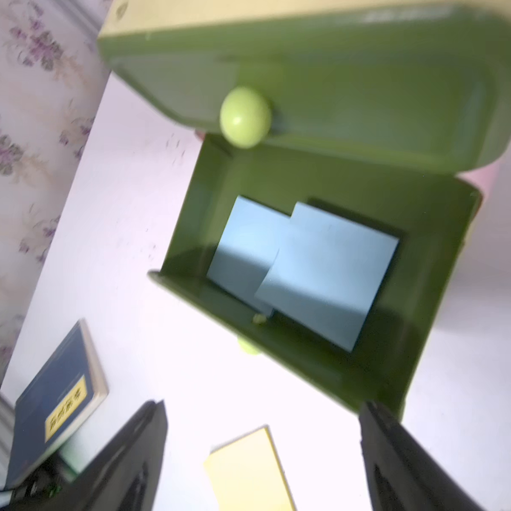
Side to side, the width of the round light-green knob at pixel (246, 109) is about 0.024m.
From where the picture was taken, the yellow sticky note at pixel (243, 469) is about 0.282m away.
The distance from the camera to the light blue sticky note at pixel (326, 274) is 0.205m.
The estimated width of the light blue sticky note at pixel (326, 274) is 0.076m.
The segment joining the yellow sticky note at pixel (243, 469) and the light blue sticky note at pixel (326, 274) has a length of 0.209m.
